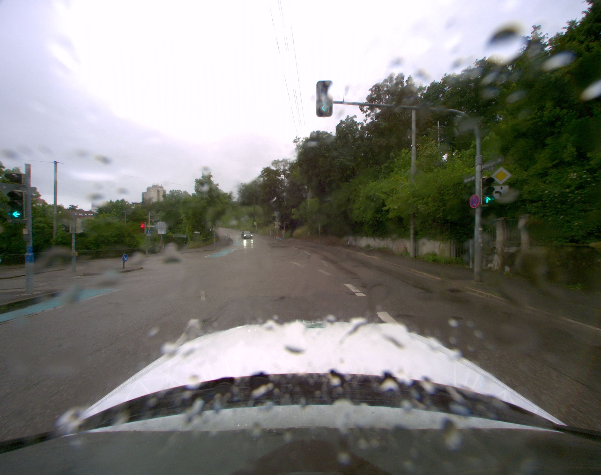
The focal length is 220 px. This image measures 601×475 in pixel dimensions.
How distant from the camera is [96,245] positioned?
2231cm

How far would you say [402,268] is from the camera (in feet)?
34.9

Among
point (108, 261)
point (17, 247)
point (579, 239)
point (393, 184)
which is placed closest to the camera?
point (579, 239)

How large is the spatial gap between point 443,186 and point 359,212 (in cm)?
974

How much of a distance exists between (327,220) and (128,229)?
23.3 m

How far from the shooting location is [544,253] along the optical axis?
22.4 feet

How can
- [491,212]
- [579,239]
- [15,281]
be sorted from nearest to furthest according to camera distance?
[579,239]
[491,212]
[15,281]

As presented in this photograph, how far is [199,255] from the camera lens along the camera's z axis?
66.0ft

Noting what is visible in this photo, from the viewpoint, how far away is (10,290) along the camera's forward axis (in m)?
8.70

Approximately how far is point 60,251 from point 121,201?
193ft

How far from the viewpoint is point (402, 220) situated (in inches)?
611

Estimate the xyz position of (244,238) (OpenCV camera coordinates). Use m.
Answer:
(-12.53, 0.44, 46.64)

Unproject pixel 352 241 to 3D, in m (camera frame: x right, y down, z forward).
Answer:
(5.58, 0.60, 26.11)

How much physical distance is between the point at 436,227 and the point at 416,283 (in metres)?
5.88

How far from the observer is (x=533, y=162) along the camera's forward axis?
23.8 feet

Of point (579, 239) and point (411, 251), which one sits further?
point (411, 251)

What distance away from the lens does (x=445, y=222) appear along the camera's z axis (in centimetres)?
1153

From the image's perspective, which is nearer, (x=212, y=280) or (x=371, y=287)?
(x=371, y=287)

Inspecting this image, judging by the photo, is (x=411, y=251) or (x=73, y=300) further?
(x=411, y=251)

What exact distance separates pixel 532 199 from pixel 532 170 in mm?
895

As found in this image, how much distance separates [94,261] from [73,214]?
8.70 meters

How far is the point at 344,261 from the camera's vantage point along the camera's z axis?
13.5m

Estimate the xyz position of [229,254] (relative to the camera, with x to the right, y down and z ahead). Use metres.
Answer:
(-6.71, 1.58, 20.18)
